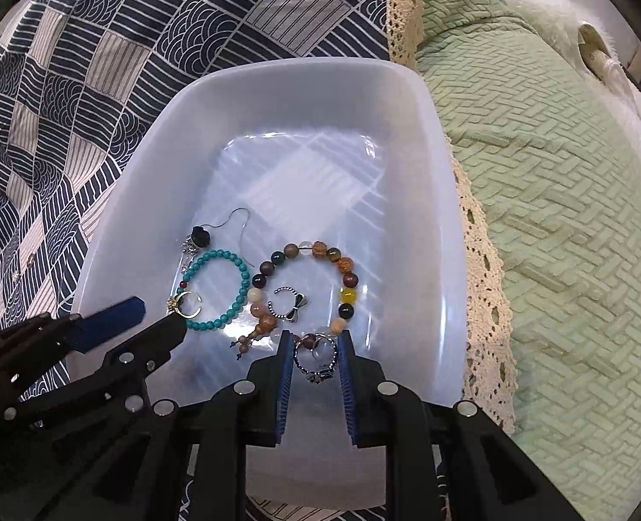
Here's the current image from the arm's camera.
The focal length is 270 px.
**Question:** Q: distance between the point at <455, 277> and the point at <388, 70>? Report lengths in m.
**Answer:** 0.169 m

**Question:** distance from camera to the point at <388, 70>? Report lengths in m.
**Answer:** 0.165 m

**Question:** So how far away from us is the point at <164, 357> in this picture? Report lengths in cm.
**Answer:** 10.3 cm

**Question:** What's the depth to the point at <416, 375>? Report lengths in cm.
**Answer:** 9.9 cm

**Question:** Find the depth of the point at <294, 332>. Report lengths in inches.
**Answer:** 6.3 in

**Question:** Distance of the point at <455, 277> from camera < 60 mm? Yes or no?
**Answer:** no

